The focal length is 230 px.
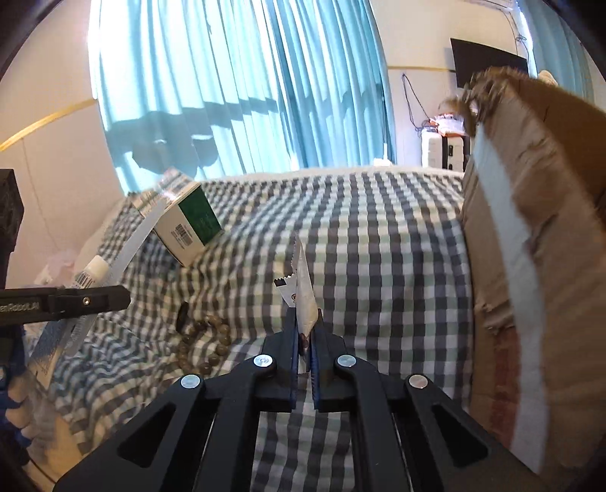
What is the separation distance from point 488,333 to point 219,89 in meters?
1.51

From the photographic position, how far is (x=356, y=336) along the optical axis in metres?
0.17

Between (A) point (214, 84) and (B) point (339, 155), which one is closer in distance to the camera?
(A) point (214, 84)

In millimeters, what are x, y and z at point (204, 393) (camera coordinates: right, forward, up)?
(-32, 63, -46)

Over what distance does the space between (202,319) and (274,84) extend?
2.10 metres

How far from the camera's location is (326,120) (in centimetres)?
182.9

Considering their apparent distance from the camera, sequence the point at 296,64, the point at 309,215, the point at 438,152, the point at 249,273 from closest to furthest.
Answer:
the point at 249,273
the point at 309,215
the point at 438,152
the point at 296,64

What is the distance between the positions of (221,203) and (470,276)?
36.3 cm

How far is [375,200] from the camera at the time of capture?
0.26 m

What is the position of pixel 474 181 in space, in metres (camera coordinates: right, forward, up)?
(0.126, 0.132, 0.053)

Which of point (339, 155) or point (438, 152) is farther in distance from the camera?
point (339, 155)

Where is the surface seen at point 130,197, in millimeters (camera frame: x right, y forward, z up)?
(-418, 452, 140)

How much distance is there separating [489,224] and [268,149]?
1.87 meters

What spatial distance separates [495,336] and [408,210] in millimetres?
154

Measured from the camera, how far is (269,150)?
175.4 centimetres

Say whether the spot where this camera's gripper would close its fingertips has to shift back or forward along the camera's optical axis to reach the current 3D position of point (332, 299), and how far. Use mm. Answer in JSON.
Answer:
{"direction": "forward", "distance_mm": 55}

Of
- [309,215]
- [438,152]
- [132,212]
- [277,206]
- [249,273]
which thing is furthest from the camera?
[438,152]

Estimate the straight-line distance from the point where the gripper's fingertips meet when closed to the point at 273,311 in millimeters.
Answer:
70

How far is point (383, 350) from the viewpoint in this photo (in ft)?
0.52

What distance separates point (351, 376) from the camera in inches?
2.76

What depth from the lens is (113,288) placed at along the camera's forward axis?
0.13 meters

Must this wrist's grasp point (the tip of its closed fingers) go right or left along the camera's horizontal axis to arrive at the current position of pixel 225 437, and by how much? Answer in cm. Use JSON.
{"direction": "left", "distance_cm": 2.0}

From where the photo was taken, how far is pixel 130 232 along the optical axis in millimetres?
345

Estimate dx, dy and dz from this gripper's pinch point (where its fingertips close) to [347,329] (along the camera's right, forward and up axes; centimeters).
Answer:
(3.4, 4.2, -2.1)

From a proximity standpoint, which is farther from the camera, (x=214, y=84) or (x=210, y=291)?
(x=214, y=84)

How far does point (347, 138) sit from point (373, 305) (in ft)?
6.63

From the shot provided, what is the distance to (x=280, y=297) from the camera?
196 millimetres
